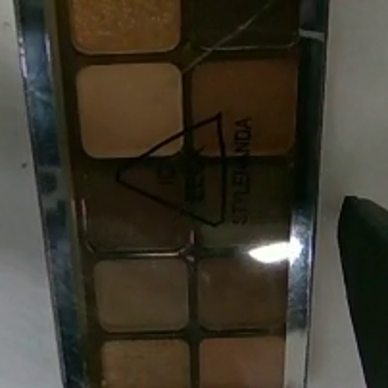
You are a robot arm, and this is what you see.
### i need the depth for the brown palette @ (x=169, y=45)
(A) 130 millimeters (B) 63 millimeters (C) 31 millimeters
A

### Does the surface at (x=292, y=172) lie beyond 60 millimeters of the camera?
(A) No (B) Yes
B

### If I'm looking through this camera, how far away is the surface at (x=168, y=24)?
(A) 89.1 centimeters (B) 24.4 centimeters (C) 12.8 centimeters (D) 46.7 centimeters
C

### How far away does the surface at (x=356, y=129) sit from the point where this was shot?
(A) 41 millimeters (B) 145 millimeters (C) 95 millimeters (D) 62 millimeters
B

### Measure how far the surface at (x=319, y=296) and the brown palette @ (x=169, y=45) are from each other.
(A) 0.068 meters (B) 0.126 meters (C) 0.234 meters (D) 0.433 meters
A

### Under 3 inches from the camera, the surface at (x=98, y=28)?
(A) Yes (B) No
B

